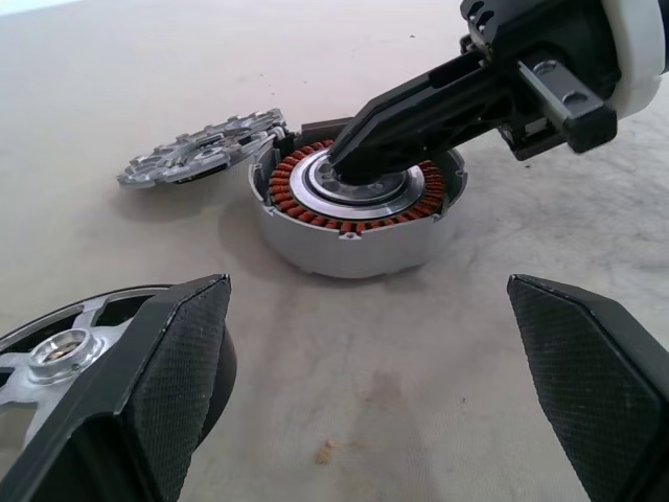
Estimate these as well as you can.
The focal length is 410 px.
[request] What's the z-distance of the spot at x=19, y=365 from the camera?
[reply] approximately 4.5 in
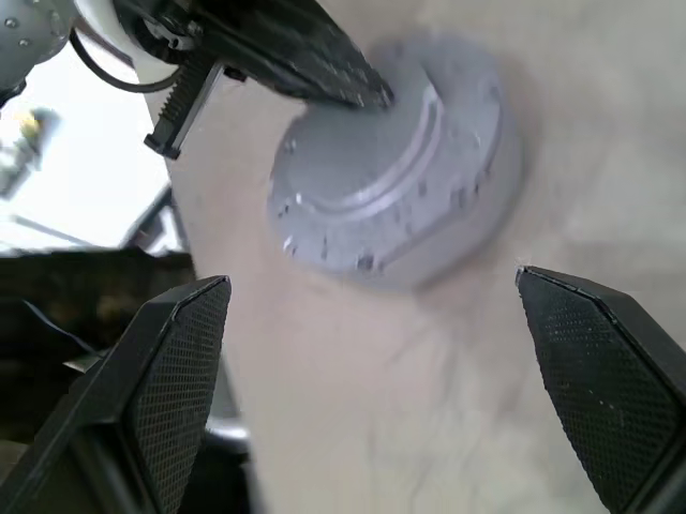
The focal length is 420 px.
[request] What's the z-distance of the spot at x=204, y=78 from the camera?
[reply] approximately 6.3 in
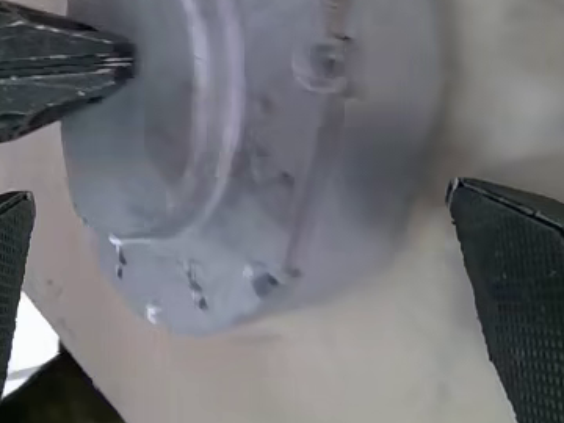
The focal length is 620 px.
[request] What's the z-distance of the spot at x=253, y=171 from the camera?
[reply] approximately 3.9 in
